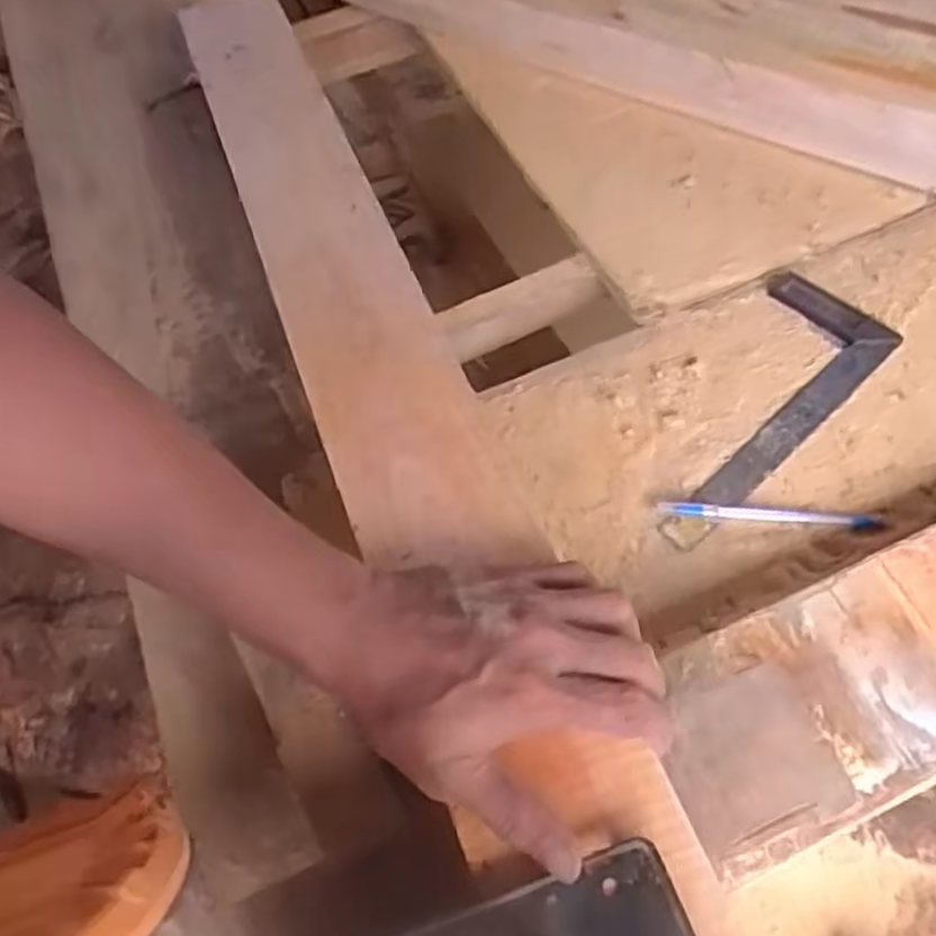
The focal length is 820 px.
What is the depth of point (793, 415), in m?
0.603
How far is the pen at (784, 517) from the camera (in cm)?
55.6
